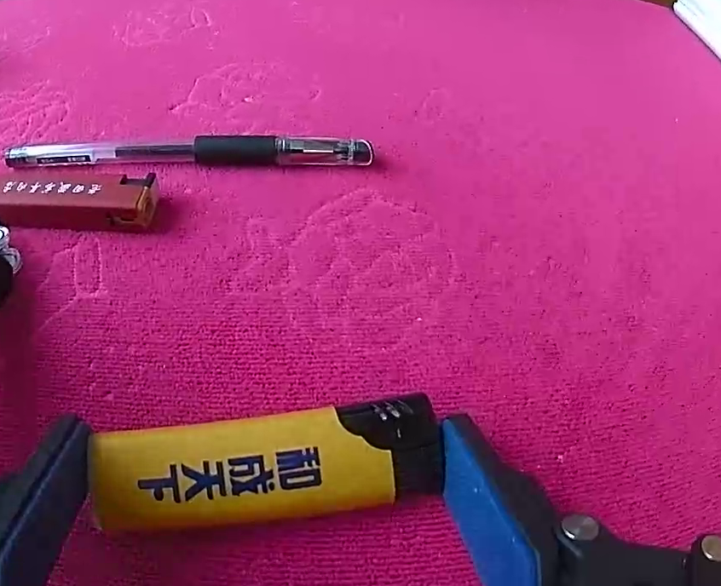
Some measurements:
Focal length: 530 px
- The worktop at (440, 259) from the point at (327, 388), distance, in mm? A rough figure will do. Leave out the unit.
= 56
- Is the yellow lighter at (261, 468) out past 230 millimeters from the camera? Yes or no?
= No
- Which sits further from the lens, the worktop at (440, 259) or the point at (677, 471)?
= worktop at (440, 259)
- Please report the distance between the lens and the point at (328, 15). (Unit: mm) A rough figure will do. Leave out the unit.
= 264
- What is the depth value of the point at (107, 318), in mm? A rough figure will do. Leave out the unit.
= 139
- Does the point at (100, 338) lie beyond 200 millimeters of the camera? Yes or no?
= No
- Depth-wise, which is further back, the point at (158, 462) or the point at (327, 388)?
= point at (327, 388)
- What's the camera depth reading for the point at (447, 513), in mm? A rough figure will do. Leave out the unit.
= 114
